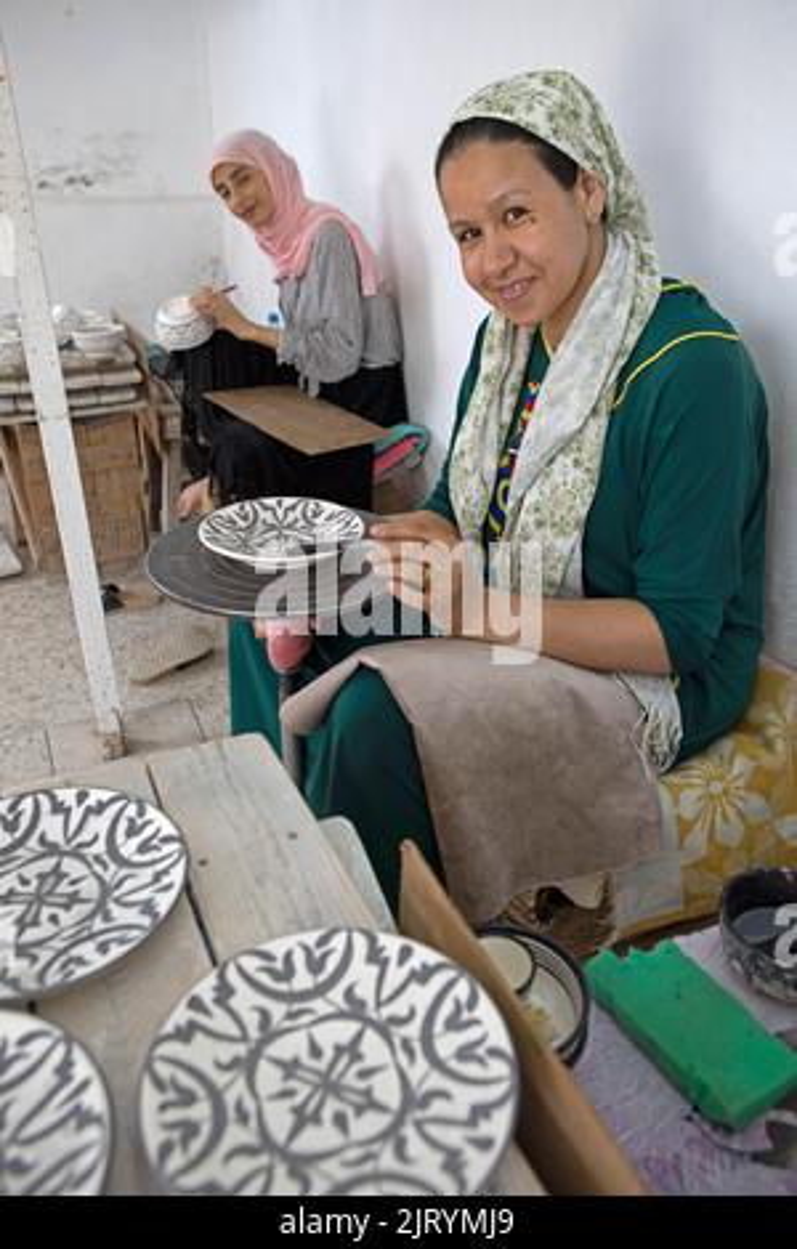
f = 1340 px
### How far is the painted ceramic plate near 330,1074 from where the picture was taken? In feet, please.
2.9

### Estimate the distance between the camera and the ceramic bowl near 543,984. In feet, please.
4.0

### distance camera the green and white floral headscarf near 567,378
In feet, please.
5.3

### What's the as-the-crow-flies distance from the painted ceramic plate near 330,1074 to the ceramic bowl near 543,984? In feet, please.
1.2

